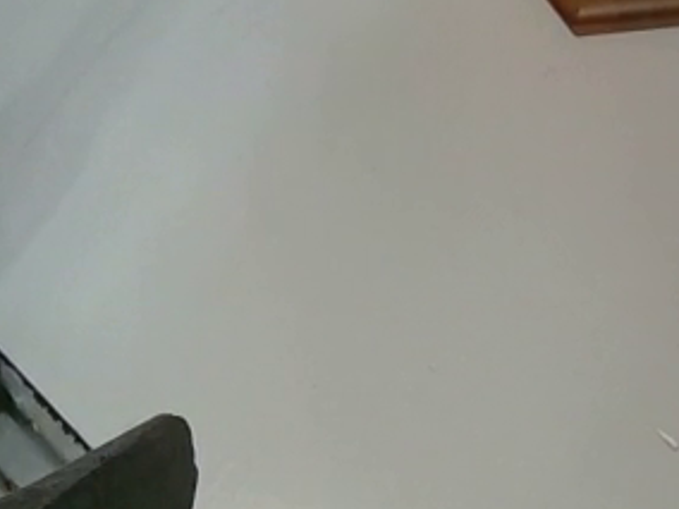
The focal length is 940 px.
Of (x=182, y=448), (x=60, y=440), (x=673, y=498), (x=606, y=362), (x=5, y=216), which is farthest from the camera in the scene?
(x=5, y=216)

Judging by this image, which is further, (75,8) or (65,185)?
(75,8)

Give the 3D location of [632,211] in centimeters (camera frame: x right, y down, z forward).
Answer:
(13.2, -2.0, 41.1)

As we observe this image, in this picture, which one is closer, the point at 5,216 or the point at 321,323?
the point at 321,323

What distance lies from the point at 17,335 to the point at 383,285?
0.746ft

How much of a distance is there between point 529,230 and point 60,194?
294mm

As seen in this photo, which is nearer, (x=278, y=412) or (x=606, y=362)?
(x=606, y=362)

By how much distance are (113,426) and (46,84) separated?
0.240m

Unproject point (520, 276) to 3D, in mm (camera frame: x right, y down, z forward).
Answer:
(83, 10, 425)

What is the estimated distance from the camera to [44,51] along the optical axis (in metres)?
0.640

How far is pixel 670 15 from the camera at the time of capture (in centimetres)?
43.1

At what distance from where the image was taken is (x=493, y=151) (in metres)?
0.457

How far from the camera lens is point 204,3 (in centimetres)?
58.9

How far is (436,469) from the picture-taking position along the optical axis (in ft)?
1.344

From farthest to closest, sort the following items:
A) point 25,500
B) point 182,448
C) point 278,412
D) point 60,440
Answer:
point 60,440
point 278,412
point 182,448
point 25,500

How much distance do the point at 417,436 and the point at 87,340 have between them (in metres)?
0.208

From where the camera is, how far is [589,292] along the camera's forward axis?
407mm

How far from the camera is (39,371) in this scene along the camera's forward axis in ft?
1.776

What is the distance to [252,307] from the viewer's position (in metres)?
0.489

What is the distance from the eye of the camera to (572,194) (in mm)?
428

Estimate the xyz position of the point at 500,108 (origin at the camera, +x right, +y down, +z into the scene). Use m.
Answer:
(0.081, -0.072, 0.464)

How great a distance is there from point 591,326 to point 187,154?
0.853ft

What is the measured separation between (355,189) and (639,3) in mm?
167
